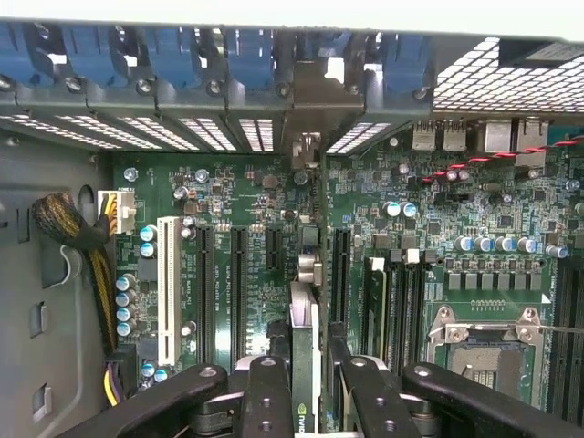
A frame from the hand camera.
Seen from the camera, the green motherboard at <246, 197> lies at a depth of 8.5 inches.
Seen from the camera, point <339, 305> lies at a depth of 8.6 inches.
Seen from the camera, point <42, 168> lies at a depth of 6.2 inches.
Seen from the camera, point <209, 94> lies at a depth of 4.1 inches.
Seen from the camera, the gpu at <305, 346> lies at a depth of 5.3 inches.
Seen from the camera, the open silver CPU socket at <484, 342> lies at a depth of 8.9 inches.
